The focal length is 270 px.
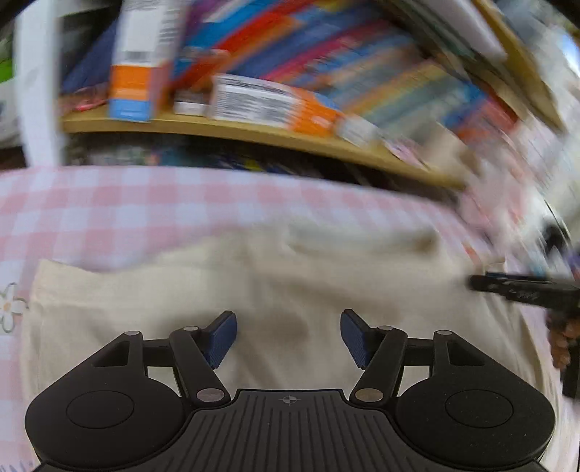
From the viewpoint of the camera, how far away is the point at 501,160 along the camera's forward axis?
379 mm

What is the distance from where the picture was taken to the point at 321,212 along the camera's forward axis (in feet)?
0.888

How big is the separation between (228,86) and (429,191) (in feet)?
1.218

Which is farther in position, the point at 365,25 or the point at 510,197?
the point at 510,197

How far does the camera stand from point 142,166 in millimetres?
232

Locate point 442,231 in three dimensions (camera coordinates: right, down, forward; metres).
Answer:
(0.217, -0.025, 0.345)

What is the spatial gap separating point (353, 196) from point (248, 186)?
130 millimetres

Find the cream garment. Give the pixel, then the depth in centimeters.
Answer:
(276, 291), 18.2 centimeters

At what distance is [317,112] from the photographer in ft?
0.942

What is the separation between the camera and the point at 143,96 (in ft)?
0.642

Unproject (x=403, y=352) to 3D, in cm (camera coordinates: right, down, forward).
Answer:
(3.8, 3.5, 8.1)

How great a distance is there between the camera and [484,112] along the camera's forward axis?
38.5 centimetres

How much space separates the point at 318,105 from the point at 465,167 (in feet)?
1.111

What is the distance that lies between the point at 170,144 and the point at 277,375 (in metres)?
0.307

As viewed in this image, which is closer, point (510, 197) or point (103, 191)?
point (103, 191)

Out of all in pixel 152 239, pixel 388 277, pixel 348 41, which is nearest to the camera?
pixel 152 239

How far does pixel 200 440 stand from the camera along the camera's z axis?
0.141ft

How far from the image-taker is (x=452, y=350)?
0.079 m
